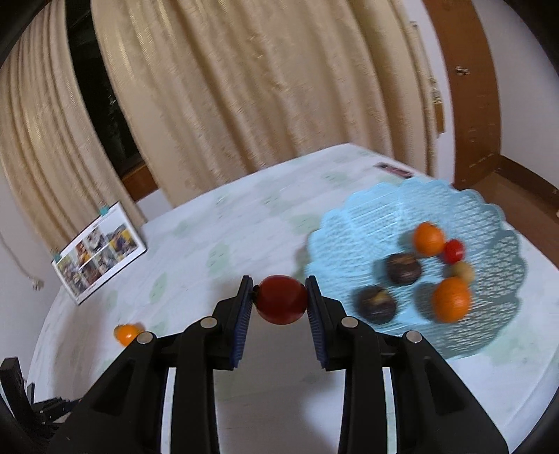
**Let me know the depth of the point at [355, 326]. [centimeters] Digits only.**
7.1

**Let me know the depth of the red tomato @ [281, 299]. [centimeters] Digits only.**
10.5

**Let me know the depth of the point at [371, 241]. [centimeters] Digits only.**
23.3

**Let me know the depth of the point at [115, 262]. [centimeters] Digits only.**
42.2

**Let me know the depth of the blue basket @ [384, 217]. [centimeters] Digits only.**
23.8

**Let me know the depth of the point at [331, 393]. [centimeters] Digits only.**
13.1

